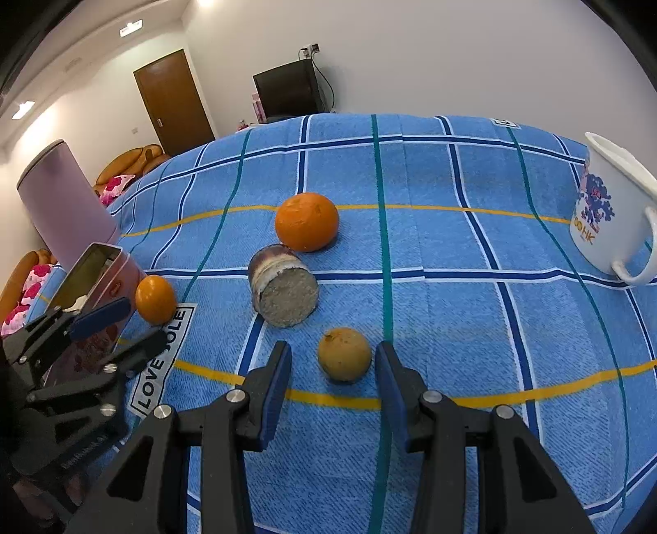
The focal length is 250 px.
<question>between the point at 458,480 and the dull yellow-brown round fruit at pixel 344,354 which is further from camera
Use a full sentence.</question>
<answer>Between the point at 458,480 and the dull yellow-brown round fruit at pixel 344,354, the greater distance from the camera belongs to the dull yellow-brown round fruit at pixel 344,354.</answer>
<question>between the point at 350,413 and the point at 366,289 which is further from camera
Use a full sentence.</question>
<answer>Between the point at 350,413 and the point at 366,289, the greater distance from the camera belongs to the point at 366,289.</answer>
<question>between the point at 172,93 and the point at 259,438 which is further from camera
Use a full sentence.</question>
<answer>Between the point at 172,93 and the point at 259,438, the greater distance from the camera belongs to the point at 172,93.</answer>
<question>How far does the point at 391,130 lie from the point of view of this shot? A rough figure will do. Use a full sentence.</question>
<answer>In this image, the depth of the point at 391,130 is roughly 21 cm.</answer>
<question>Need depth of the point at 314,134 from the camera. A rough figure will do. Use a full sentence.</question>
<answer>The estimated depth of the point at 314,134 from the camera is 24 cm.</answer>
